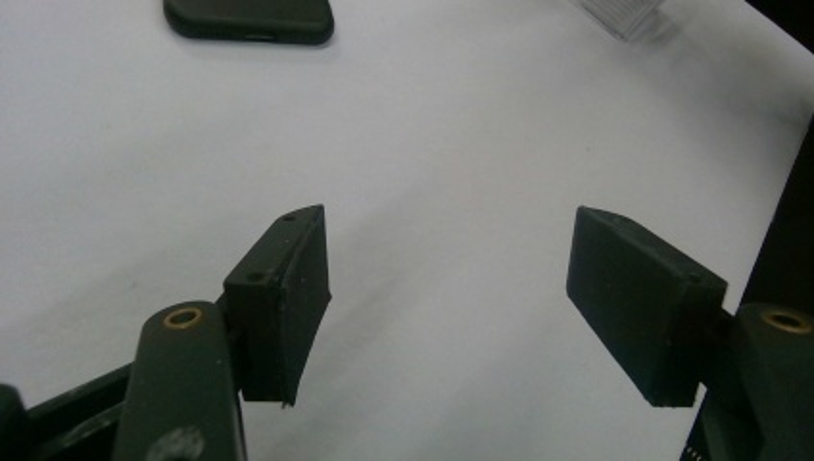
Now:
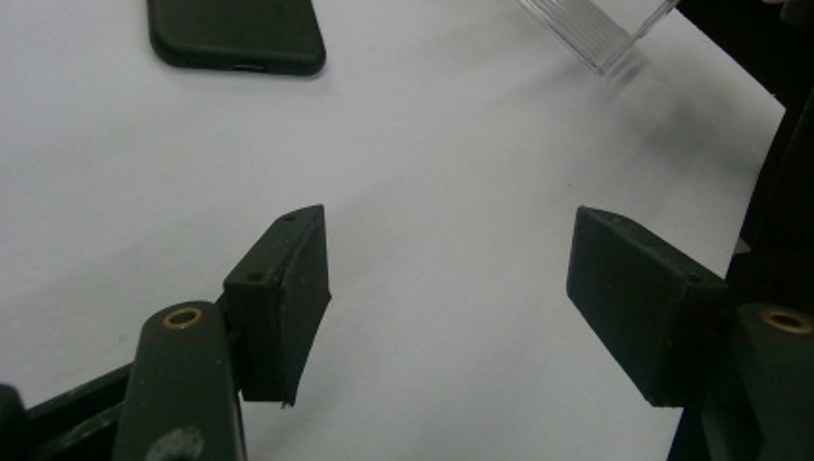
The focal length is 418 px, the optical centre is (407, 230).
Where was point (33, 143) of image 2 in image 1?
[54, 109]
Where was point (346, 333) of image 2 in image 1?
[354, 291]
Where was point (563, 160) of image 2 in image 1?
[583, 126]
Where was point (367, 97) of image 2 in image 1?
[377, 64]
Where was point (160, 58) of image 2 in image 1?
[173, 29]
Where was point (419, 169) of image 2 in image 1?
[430, 135]
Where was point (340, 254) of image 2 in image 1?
[349, 215]
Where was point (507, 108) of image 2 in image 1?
[523, 75]
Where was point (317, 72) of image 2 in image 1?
[326, 40]
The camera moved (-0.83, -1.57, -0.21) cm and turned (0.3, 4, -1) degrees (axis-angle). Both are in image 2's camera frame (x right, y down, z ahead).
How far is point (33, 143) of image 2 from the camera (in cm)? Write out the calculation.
Same point in image 1: (54, 109)
Lens distortion: small
Corrected for the turn = (54, 109) rotated by (-0.3, -4, 1) degrees = (4, 97)
Disparity in y = 97 - 143 = -46 px
Pixels from centre = 97 - 230 = -133 px
Depth = (focal length * move down - pixels from centre * move ahead) / disparity = (418 * (-1.57) - (-133) * (-0.21)) / (-46) = (-656.26 - 27.93) / (-46) = -684.19 / (-46) = 14.9 cm
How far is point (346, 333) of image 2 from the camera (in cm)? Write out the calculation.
Same point in image 1: (354, 291)
Lens distortion: small
Corrected for the turn = (354, 291) rotated by (-0.3, -4, 1) degrees = (323, 293)
Disparity in y = 293 - 333 = -40 px
Pixels from centre = 293 - 230 = 63 px
Depth = (focal length * move down - pixels from centre * move ahead) / disparity = (418 * (-1.57) - 63 * (-0.21)) / (-40) = (-656.26 - (-13.23)) / (-40) = -643.03 / (-40) = 16.1 cm
